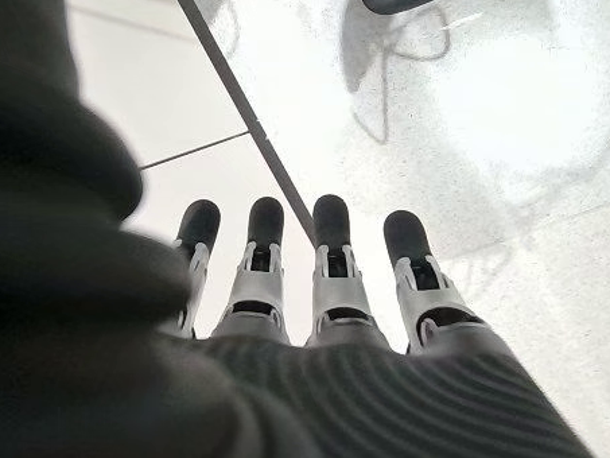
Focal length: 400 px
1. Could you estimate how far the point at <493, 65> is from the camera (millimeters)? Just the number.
507
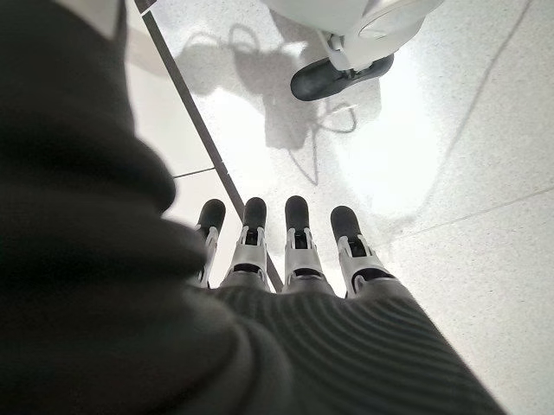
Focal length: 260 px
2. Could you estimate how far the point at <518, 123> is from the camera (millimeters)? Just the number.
426
